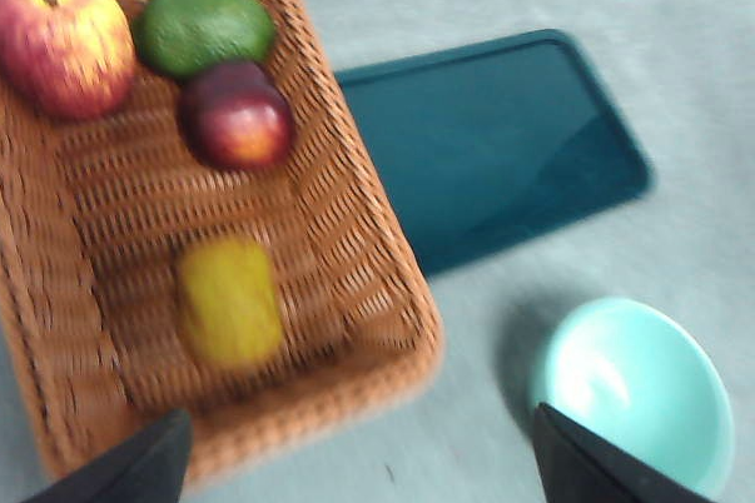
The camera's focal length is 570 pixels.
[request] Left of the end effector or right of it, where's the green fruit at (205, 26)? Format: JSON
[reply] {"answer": "left"}
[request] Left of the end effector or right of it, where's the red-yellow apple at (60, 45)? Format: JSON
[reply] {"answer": "left"}
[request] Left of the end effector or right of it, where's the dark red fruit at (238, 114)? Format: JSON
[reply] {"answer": "left"}
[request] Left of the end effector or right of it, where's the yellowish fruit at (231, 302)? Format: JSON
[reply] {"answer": "left"}
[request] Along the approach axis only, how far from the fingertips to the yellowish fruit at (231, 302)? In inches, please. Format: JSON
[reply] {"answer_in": 6.3}
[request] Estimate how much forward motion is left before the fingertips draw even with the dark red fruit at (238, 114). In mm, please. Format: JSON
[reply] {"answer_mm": 219}
